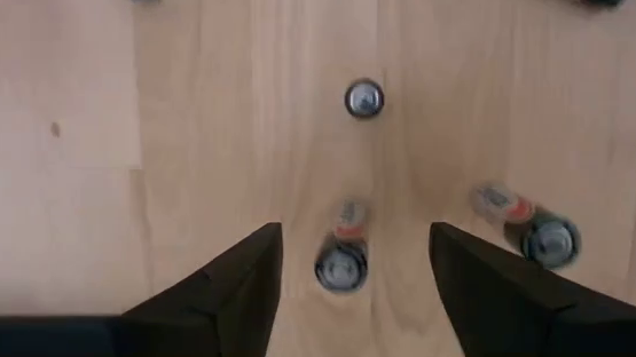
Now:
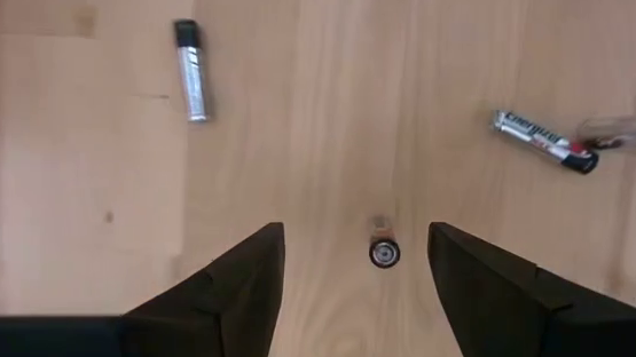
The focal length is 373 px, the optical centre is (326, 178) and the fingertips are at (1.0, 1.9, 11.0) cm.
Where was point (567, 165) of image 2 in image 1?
out of view
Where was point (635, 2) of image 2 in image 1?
out of view
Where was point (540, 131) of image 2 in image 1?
out of view
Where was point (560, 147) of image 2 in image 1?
out of view
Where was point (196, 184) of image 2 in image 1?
[150, 79]
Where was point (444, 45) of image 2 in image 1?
out of view
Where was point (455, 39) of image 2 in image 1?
out of view
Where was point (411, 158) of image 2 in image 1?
[399, 14]
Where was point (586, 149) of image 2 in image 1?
out of view
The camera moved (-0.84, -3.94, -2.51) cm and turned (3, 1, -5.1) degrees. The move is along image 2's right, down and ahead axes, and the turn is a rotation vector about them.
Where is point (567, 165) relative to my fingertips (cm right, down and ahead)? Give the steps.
Same point in image 1: out of view, so can't triangulate
Depth by eye ≈ 14.4 cm
Right of the camera ≈ 9.5 cm
Down from the camera ≈ -0.5 cm
Offset = (right, down, depth) - fingertips = (9.5, -0.5, 14.4) - (1.0, 1.9, 11.0) = (8.5, -2.4, 3.4) cm
Between the fingers? no
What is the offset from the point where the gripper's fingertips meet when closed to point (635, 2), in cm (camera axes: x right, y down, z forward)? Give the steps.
Same point in image 1: out of view, so can't triangulate
Depth by eye ≈ 14.5 cm
Right of the camera ≈ 12.2 cm
Down from the camera ≈ -6.9 cm
Offset = (right, down, depth) - fingertips = (12.2, -6.9, 14.5) - (1.0, 1.9, 11.0) = (11.2, -8.8, 3.5) cm
Between the fingers? no
